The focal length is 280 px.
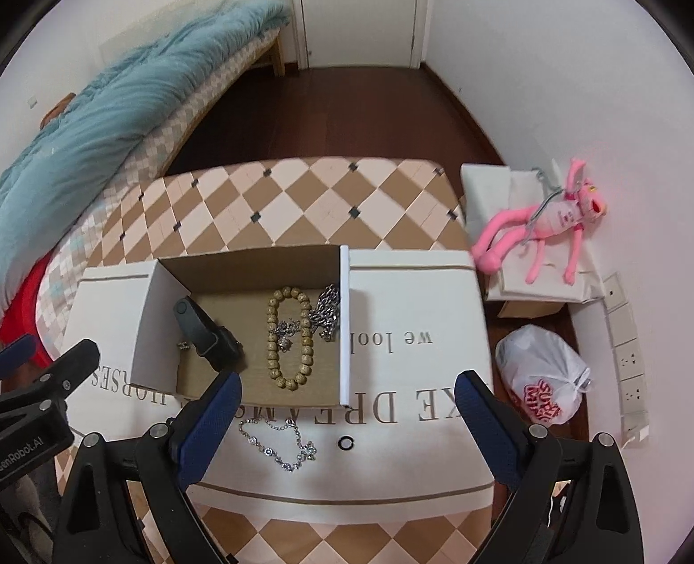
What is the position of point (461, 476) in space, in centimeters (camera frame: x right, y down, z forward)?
(10.3, 17.2, 18.4)

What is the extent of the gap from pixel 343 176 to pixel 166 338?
287 mm

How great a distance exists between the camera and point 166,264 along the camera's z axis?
0.718 ft

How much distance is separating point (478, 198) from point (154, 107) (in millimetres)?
832

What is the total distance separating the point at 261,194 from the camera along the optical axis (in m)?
0.339

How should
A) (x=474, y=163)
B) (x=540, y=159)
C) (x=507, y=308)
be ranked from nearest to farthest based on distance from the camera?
(x=507, y=308) → (x=540, y=159) → (x=474, y=163)

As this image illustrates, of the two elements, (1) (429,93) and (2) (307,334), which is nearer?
(2) (307,334)

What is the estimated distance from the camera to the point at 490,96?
0.896 metres

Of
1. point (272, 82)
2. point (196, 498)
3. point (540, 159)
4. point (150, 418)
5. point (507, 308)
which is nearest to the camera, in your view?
point (196, 498)

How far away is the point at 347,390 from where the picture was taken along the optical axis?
160mm

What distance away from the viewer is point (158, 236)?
0.316 metres

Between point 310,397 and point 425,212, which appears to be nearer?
point 310,397

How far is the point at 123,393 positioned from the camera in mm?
217

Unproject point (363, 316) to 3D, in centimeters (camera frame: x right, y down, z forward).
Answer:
(1.6, 3.2, 25.9)

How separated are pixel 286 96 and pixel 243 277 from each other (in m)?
1.629

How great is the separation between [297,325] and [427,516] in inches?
8.64

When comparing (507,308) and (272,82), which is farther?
(272,82)

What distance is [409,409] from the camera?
0.217 metres

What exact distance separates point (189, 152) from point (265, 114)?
0.460 m

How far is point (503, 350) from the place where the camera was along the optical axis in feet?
2.033

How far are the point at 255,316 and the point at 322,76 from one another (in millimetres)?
1980

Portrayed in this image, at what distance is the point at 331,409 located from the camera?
0.220m

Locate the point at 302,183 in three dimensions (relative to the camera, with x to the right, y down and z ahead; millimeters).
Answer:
(-58, -130, 344)
